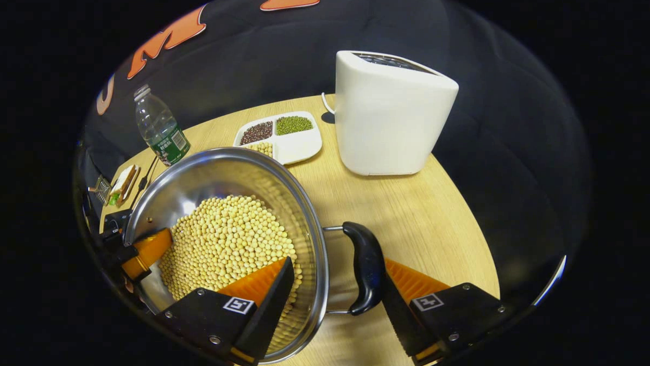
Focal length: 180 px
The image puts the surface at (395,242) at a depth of 6.3 in.
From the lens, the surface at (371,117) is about 6.1 in away.
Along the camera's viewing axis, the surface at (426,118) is 5.8 in out.
